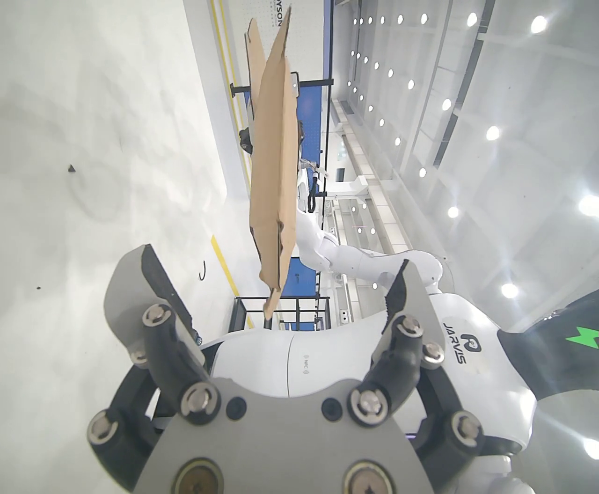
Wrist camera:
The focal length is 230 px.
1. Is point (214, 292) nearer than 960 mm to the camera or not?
No
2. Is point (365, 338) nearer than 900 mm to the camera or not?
Yes
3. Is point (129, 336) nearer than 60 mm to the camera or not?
No
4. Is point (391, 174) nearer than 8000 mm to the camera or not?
Yes
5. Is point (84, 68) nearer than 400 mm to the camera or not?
Yes
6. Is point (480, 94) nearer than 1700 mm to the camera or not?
No
